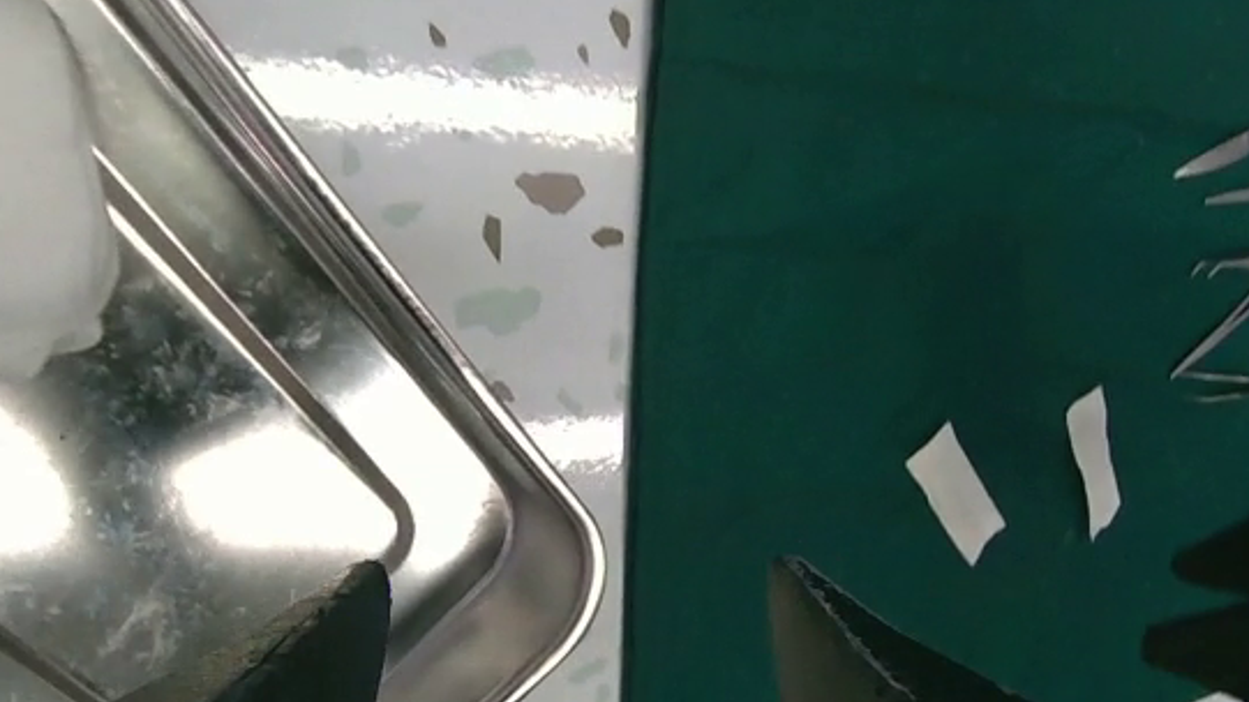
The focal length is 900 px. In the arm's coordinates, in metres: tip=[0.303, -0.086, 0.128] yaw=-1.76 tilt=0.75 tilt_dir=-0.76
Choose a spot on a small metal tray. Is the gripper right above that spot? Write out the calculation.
Small metal tray: pixel (273, 423)
Where the gripper would land: (402, 419)
Error right in the image: about -0.033 m
Error up in the image: about 0.003 m
Image right, in the arm's axes = (cos(yaw), sin(yaw)) = (cos(-1.76), sin(-1.76)) = (-0.188, -0.982)
Image up, in the arm's axes = (-sin(yaw), cos(yaw)) = (0.982, -0.188)
Move = error right * image right + error up * image up = -0.033 * (-0.188, -0.982) + 0.003 * (0.982, -0.188) = (0.009, 0.032) m
Goal = tip + move = (0.303, -0.086) + (0.009, 0.032) = (0.312, -0.054) m
Distance to move = sqrt(0.009^2 + 0.032^2) = 0.033 m
Lined up (within 0.02 m)? 0.033 >= 0.02, so no
